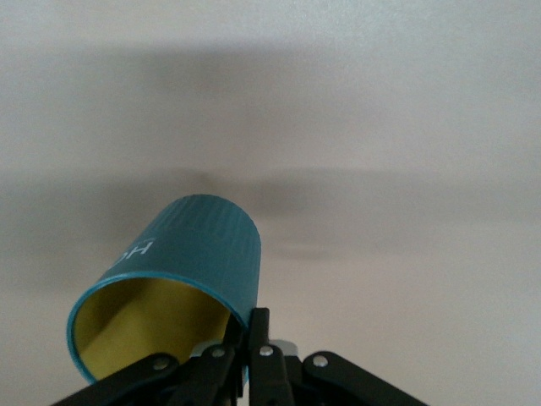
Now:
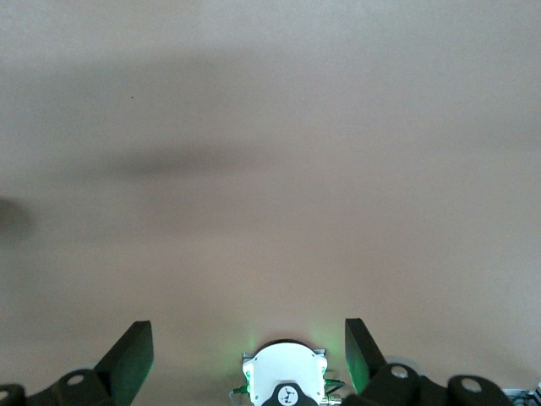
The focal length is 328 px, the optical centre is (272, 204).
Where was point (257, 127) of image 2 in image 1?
[160, 151]
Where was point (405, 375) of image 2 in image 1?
on the gripper
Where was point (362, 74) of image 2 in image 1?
[341, 73]
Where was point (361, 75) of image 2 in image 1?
[339, 75]
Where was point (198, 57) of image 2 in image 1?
[44, 21]
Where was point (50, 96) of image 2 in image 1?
out of view
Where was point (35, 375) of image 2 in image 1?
out of view
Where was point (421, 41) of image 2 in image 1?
[456, 16]
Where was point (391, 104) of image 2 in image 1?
[392, 130]
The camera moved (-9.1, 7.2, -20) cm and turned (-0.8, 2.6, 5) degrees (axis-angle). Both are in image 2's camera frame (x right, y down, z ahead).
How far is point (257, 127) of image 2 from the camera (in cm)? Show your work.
Match in image 1: (160, 151)
Lens distortion: small
Without the rotation = (160, 151) rotated by (0.8, -2.6, -5) degrees = (138, 156)
Disparity in x = 138 − 257 = -119 px
Pixels from centre = 138 − 272 = -134 px
Depth = (focal length × move right − pixels from centre × move ahead) ÷ disparity = (328 × (-9.1) − (-134) × (-20)) ÷ (-119) = (-2984.8 − 2680) ÷ (-119) = -5664.8 ÷ (-119) = 47.6 cm
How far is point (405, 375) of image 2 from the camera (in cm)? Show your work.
Match in image 1: it moves with the camera, so can't triangulate
Estimated depth ≈ 10.1 cm
